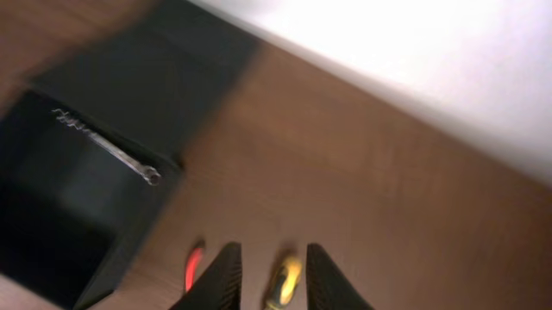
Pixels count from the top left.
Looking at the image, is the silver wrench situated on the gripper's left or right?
left
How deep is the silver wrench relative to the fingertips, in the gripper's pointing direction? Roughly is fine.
27 cm
